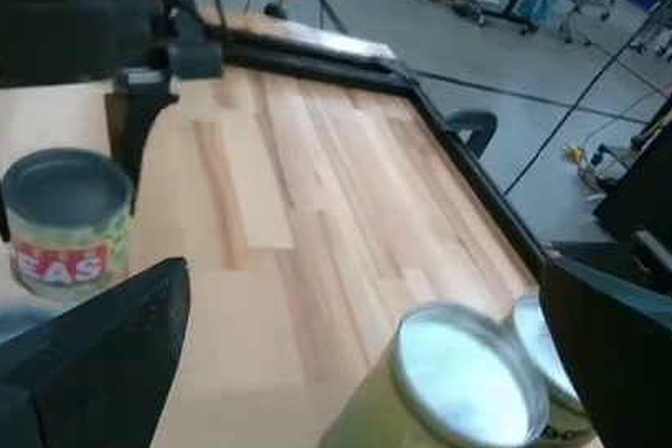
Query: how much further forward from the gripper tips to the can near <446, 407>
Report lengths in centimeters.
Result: That'd be 6.2 centimeters.
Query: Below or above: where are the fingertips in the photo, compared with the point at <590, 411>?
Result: The fingertips appear above the point at <590, 411> in the photo.
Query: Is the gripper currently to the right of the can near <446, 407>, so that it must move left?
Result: Nope
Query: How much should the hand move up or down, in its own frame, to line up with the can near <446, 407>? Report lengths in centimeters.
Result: It's 9.2 centimeters down.
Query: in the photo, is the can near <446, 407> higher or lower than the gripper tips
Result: The can near <446, 407> is lower in the photo.
